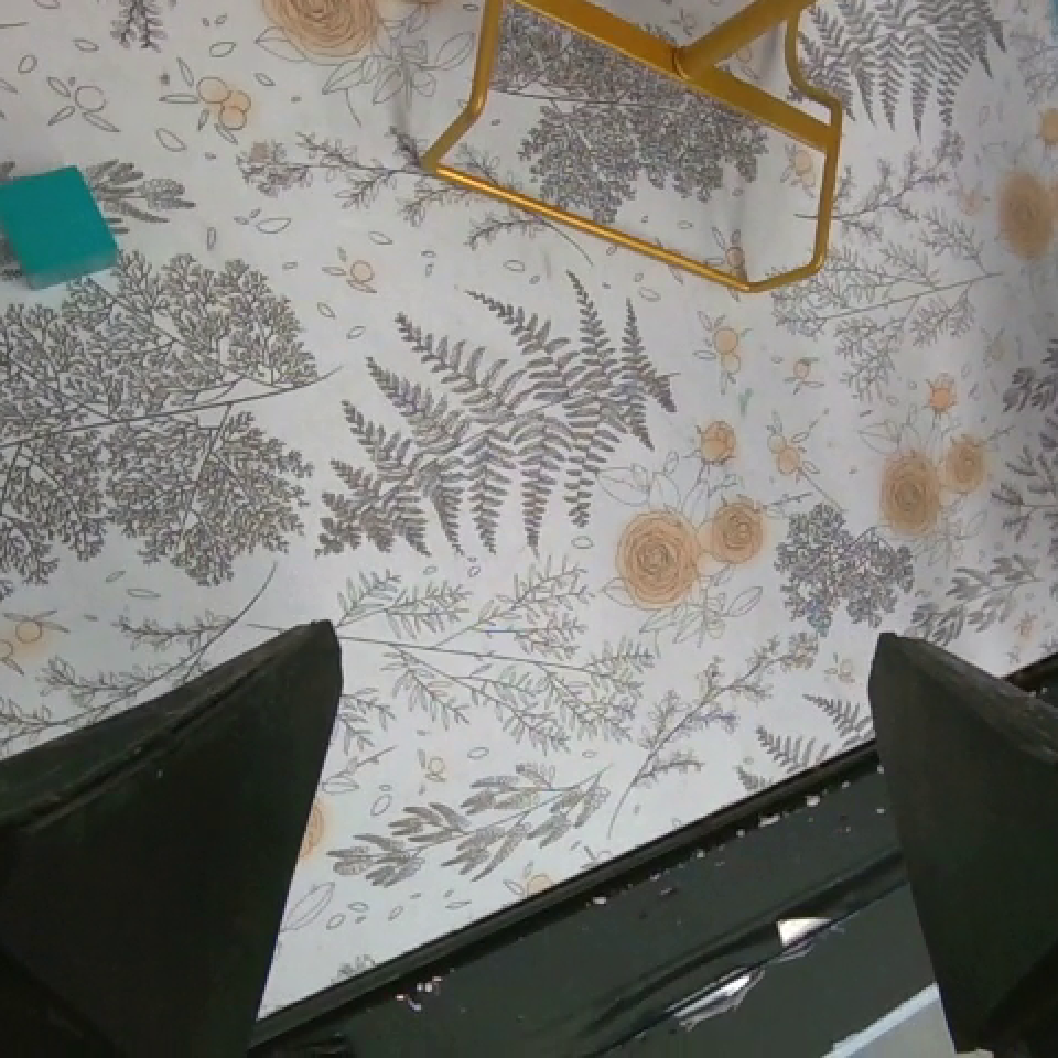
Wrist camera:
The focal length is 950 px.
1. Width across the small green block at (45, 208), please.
I'd say 0.026 m.
